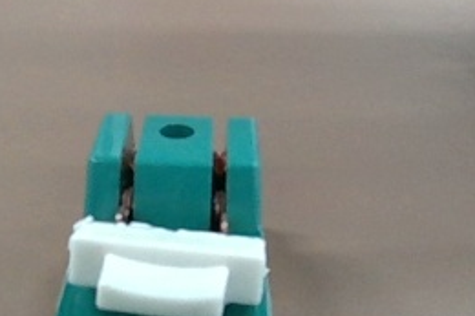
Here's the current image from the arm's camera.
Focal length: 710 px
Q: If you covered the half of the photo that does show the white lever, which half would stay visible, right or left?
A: right
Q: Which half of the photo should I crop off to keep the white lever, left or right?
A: right
